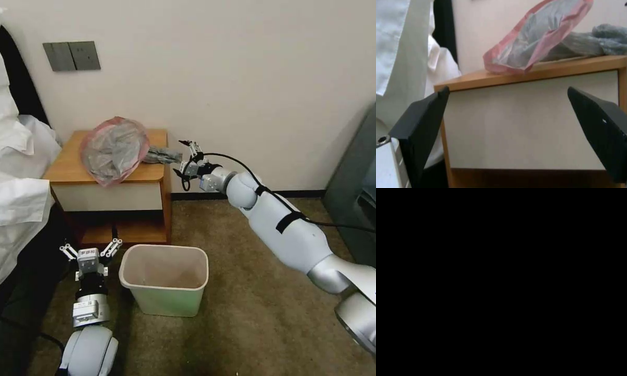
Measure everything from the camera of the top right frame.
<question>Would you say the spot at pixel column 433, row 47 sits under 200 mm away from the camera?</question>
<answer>no</answer>
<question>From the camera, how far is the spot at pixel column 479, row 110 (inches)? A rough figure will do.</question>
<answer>13 in</answer>
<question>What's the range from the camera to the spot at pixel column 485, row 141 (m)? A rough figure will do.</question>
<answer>0.33 m</answer>
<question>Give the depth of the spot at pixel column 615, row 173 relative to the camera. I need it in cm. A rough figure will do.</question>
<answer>8 cm</answer>
